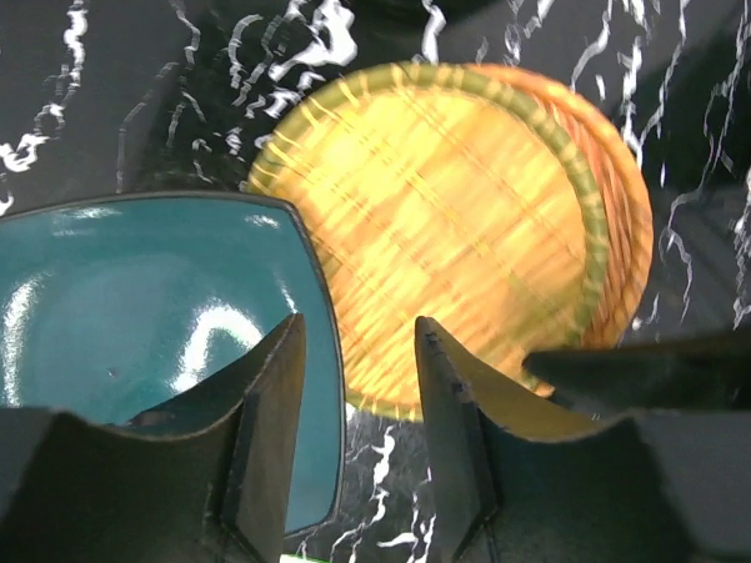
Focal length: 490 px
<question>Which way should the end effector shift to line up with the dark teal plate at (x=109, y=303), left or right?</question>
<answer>left</answer>
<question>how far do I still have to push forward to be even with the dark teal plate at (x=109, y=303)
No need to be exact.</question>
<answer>around 6 centimeters</answer>
